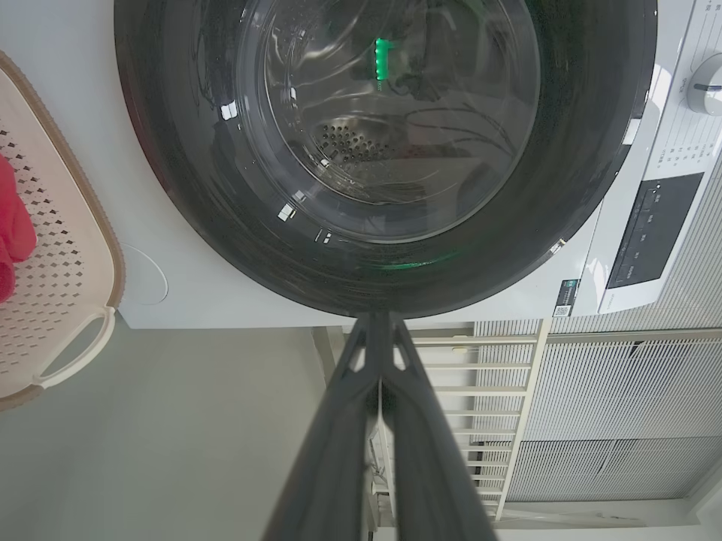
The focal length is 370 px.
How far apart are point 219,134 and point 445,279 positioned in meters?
0.28

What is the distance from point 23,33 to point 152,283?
11.60 inches

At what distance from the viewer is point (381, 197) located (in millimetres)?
438

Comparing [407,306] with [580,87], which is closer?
[580,87]

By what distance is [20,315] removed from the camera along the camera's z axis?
38.1 cm

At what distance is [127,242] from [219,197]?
0.542 feet

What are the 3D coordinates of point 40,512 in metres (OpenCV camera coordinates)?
(-0.400, 0.302, 0.461)

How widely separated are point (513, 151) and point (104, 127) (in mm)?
420

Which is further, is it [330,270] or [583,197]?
[330,270]

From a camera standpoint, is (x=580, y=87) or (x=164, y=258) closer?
(x=580, y=87)

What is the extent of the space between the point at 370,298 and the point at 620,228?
305 mm

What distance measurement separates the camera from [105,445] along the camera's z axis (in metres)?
0.57

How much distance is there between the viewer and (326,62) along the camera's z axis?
1.240 ft

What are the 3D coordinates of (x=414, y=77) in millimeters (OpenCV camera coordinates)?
(56, -199, 374)

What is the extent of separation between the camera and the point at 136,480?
0.64 m

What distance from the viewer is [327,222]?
0.45m

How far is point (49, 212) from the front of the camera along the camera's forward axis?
379 mm

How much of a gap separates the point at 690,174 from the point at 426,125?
29.4 centimetres

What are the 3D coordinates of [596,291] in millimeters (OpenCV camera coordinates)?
(307, 29, 465)

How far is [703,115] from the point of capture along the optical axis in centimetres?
34.4

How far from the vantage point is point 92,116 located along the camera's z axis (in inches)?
14.88
